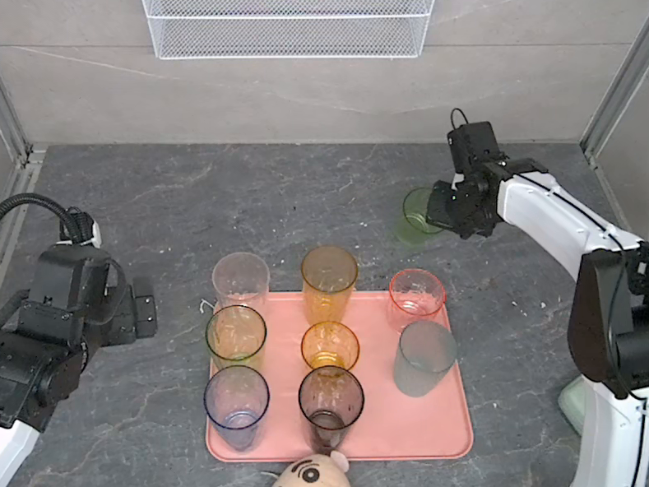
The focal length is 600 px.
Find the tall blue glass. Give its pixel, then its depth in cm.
(238, 408), 85.5 cm
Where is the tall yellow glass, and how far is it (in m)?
(327, 289), 0.854 m
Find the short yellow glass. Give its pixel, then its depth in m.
(326, 342), 0.910 m
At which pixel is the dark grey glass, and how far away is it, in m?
(329, 409), 0.870 m
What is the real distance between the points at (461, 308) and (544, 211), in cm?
37.8
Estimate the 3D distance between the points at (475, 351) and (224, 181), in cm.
55.4
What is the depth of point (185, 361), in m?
0.94
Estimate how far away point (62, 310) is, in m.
0.52
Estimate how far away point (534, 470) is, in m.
0.83
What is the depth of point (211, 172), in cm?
119.6
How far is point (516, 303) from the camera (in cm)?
100.3
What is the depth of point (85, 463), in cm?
83.8
